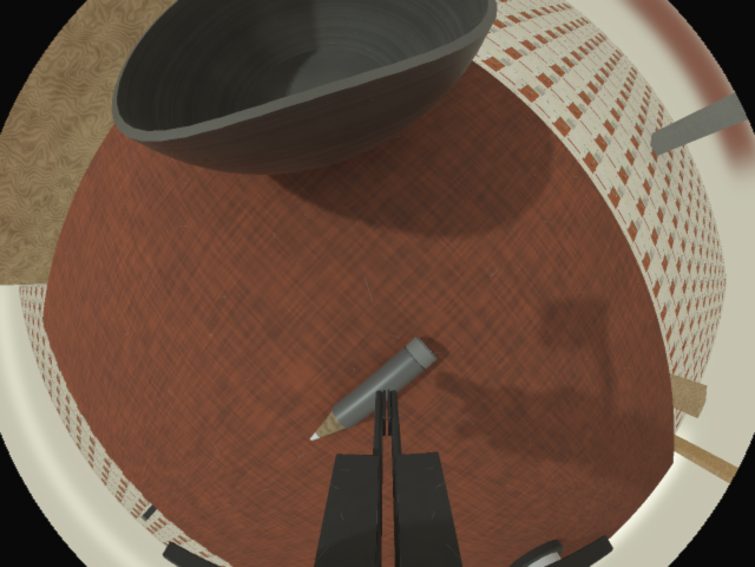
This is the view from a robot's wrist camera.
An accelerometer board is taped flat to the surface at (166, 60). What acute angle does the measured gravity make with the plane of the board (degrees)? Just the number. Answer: 9
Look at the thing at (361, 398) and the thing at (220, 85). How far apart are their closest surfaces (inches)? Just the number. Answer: 4.0
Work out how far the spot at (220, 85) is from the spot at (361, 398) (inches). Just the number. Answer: 9.3
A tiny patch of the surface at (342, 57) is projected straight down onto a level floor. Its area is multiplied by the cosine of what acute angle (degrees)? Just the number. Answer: 0
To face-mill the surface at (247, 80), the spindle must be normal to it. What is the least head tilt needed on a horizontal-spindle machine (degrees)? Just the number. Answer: 38
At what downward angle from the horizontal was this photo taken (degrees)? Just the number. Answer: 88
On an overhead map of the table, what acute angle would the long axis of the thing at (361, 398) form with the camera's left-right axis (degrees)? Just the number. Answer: 42
